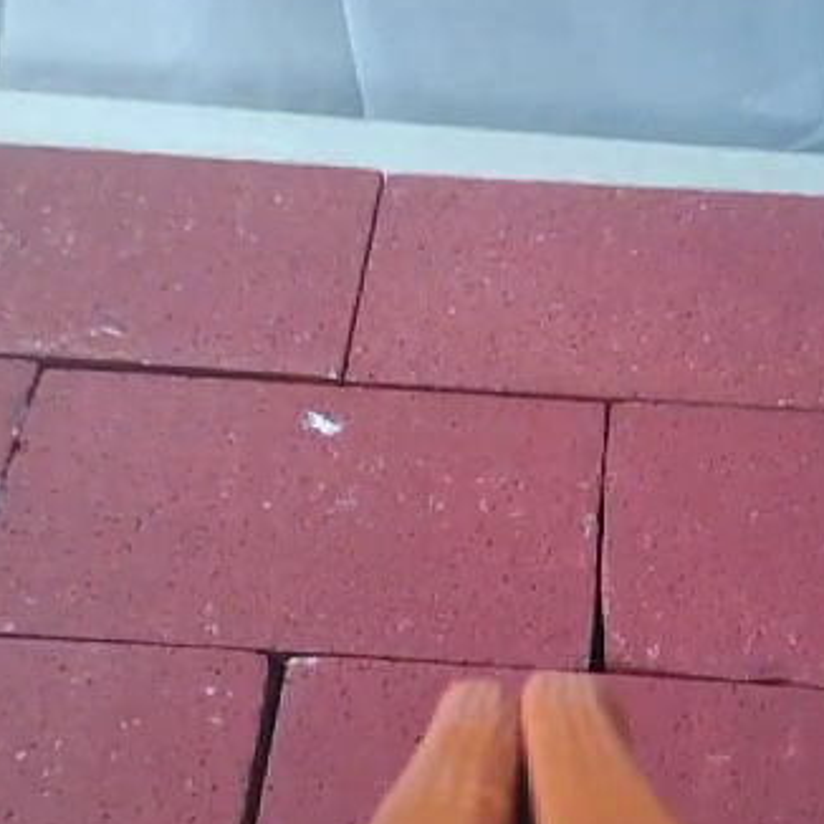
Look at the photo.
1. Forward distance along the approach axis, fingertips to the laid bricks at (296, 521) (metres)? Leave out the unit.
0.35
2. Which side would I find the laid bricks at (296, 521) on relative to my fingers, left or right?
left
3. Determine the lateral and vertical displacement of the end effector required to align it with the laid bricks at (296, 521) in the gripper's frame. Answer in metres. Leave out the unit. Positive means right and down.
-0.09, 0.13
